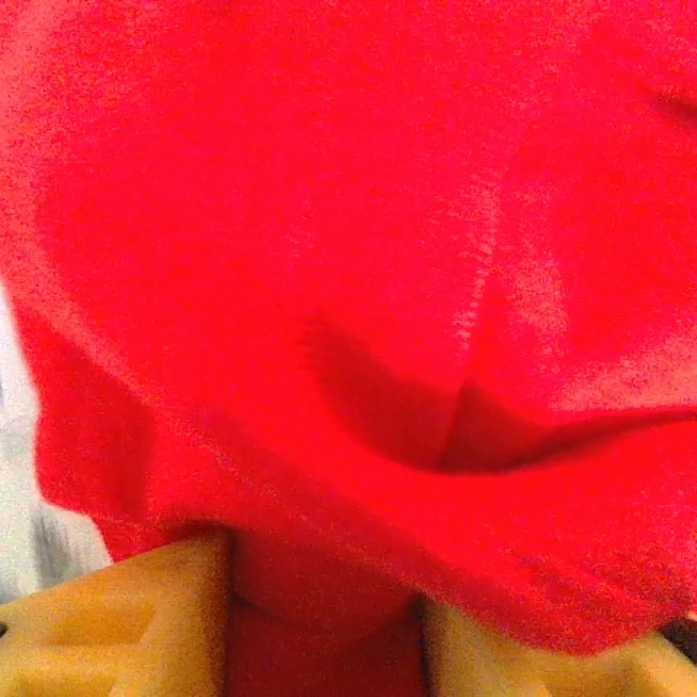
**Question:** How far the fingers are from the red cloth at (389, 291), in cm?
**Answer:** 5.1

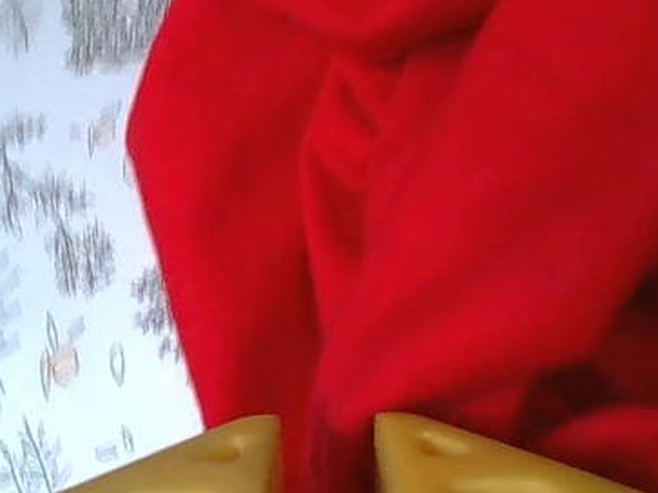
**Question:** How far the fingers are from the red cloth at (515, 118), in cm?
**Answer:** 5.2

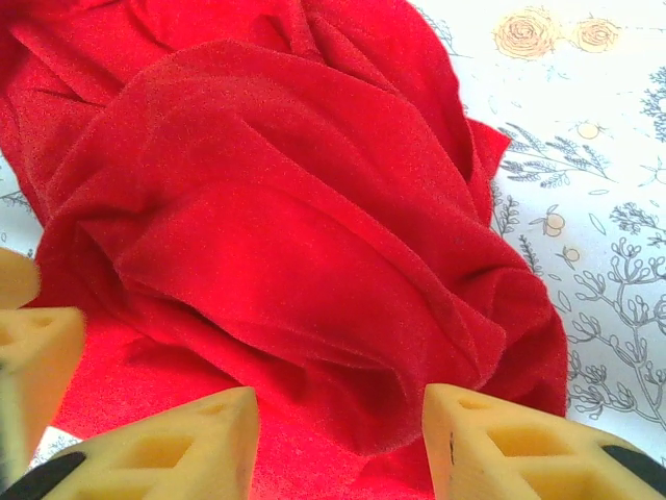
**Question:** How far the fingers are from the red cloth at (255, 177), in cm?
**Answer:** 7.4

